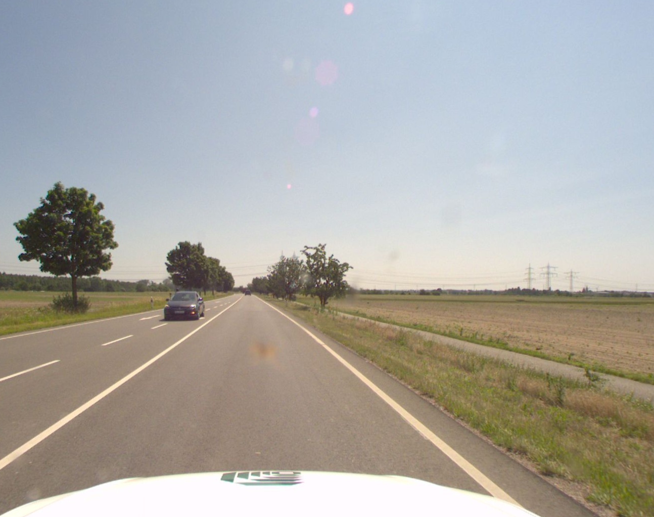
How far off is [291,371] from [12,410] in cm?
475

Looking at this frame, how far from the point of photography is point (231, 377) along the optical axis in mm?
8262

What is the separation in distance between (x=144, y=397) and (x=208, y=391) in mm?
942

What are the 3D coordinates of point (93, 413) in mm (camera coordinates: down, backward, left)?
(1902, -5638, 2919)

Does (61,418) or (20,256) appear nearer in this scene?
(61,418)

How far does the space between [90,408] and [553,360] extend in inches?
727

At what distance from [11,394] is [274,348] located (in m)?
6.86

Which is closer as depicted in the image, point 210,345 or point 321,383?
point 321,383

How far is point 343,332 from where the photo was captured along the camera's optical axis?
17.5 meters

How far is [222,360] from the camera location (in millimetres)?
10373

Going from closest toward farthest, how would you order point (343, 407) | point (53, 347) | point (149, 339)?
point (343, 407)
point (53, 347)
point (149, 339)

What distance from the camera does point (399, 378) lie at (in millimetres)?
8508

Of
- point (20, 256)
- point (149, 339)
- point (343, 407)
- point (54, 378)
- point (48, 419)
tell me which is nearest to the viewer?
point (48, 419)

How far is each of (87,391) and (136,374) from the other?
155cm

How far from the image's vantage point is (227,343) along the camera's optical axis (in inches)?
537

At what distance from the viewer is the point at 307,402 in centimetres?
639

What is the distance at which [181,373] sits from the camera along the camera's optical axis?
8671 mm

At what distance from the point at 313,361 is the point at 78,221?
25584mm

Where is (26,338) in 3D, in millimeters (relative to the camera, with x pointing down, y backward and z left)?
(2630, -15050, 10142)

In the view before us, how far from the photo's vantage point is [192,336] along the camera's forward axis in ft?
51.7

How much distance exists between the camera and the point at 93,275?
1190 inches

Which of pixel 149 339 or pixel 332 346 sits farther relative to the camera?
pixel 149 339

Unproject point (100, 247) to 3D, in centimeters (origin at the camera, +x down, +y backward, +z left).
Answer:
(-76, -3131, 1538)
